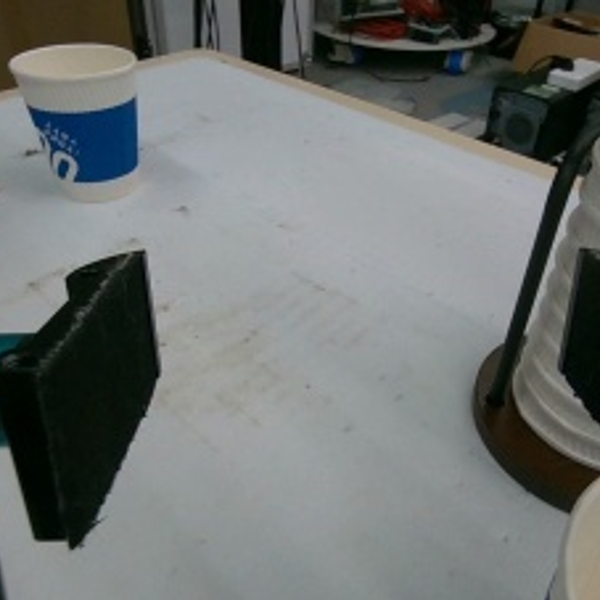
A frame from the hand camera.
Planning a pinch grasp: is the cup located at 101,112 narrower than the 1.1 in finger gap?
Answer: no
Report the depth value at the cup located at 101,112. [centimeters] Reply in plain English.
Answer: Relative to the camera, the cup located at 101,112 sits at a depth of 38.4 cm.
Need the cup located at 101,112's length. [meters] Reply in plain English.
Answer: At its longest, the cup located at 101,112 measures roughly 0.113 m.
